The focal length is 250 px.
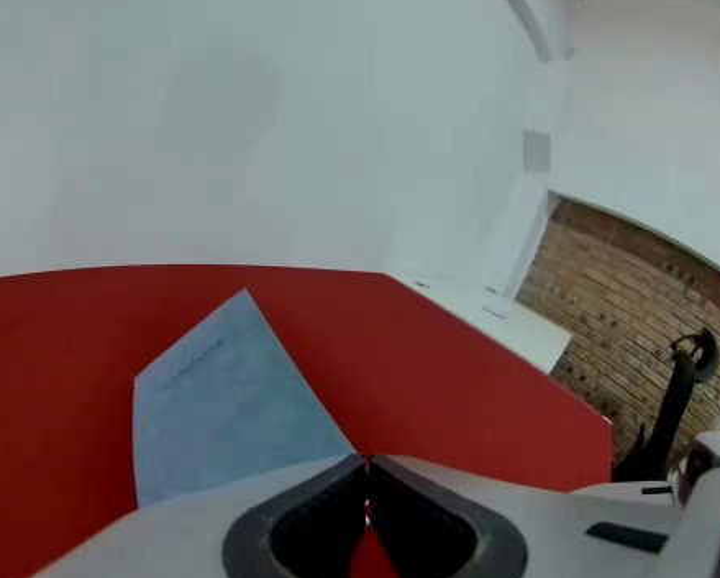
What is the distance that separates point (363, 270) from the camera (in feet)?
2.748

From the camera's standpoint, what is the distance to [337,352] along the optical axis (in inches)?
13.74

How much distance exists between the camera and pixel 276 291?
1.617 feet

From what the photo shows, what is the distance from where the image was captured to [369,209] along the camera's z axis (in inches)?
29.77

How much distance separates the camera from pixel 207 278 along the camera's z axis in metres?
0.469

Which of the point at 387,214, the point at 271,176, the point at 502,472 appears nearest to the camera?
the point at 502,472

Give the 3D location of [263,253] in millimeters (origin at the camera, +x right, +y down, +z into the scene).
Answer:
(-245, -94, 618)

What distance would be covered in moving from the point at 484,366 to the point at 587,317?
1223 mm

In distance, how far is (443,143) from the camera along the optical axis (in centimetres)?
81.2

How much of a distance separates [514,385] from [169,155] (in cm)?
80.9

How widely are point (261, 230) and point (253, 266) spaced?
9.1 cm

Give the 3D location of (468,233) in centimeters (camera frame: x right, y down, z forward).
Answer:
(50.2, -26.9, 111.7)

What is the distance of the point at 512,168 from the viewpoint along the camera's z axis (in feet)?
3.702

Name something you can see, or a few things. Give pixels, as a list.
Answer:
- brick wall (643, 312)
- blue cover (232, 396)

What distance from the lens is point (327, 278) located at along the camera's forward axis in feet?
2.167

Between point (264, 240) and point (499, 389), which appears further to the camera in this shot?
point (264, 240)

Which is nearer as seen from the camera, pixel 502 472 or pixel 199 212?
pixel 502 472

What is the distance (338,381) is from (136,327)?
0.932 feet
